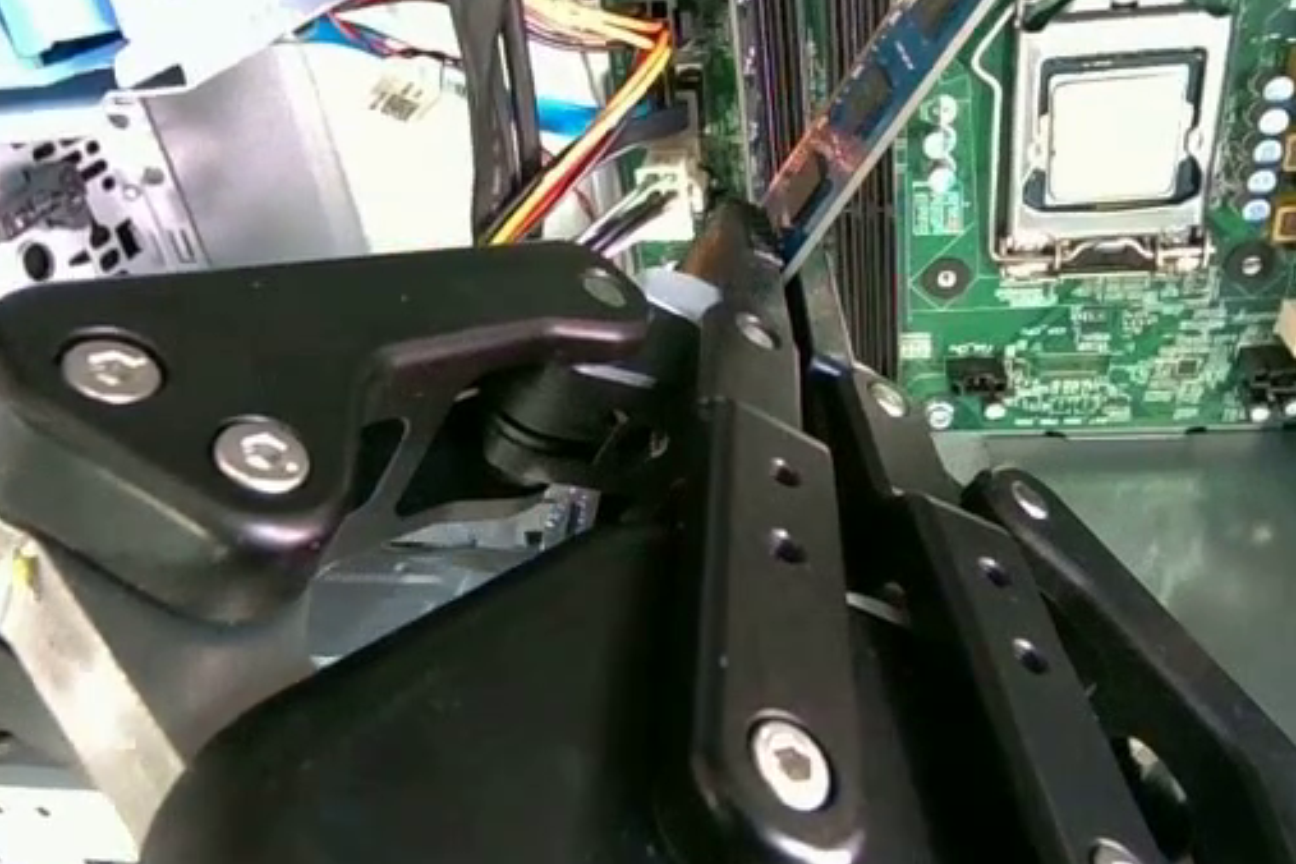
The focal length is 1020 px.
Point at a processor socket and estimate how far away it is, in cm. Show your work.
Position in the image: (1105, 164)
Endpoints: (1014, 117), (1215, 138)
Apparent size = sqrt((1215 - 1014)^2 + (138 - 117)^2) = 202 px
Actual size: about 4.6 cm
Distance = focal length * actual size / apparent size = 1020 * 4.6 / 202 = 23.2 cm
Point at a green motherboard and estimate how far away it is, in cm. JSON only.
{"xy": [1195, 190], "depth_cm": 23.9}
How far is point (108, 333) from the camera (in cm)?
7.7
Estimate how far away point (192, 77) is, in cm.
12.4
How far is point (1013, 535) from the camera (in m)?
0.115
